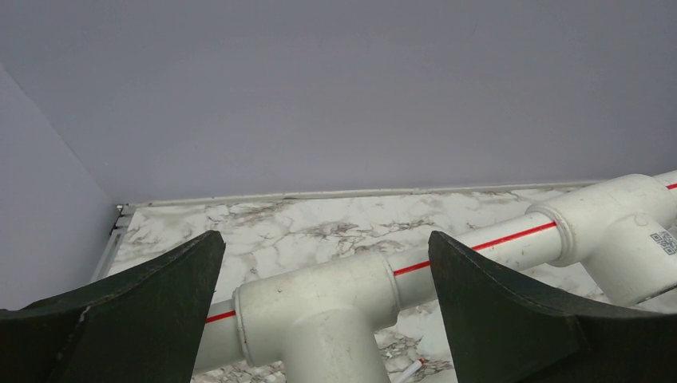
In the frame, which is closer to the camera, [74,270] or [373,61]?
[373,61]

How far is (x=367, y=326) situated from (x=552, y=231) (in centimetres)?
9.9

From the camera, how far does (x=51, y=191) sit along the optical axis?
0.54 metres

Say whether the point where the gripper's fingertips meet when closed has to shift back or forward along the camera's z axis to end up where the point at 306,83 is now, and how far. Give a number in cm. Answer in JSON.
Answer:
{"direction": "forward", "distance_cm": 37.0}

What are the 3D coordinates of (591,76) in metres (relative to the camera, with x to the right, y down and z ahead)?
(0.391, -0.185, 0.535)

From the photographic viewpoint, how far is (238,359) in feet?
0.44

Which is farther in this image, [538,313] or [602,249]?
[602,249]

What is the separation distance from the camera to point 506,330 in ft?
0.27

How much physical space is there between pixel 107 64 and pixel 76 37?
0.04m

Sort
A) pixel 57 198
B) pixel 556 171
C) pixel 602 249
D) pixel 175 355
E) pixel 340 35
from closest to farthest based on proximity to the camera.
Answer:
pixel 175 355 → pixel 602 249 → pixel 340 35 → pixel 57 198 → pixel 556 171

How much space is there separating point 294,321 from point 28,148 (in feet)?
1.95

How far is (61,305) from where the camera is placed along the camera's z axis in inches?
2.87

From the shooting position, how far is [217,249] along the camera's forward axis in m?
0.14

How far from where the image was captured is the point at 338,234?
634 mm

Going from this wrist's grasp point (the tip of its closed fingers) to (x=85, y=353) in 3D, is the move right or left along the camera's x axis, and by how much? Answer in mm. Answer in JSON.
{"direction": "left", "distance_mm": 43}

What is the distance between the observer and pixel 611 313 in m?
0.06

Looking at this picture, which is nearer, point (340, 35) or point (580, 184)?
point (340, 35)

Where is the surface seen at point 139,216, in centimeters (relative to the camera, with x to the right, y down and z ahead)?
(-39.2, 4.1, 66.5)

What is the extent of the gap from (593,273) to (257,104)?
19.26 inches

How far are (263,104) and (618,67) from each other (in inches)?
21.70

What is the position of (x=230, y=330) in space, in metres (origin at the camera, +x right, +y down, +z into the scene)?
(-0.042, 0.051, 0.129)

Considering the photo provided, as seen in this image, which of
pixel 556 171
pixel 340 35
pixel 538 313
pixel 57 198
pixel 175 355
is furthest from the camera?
pixel 556 171

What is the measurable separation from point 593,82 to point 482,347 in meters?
0.62

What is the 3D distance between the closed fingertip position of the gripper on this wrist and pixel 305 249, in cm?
47.3

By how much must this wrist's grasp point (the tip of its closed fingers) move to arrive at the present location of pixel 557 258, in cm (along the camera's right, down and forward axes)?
(11.2, 1.2, 1.7)

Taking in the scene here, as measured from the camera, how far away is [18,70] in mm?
480

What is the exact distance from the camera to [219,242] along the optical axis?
14.6 centimetres
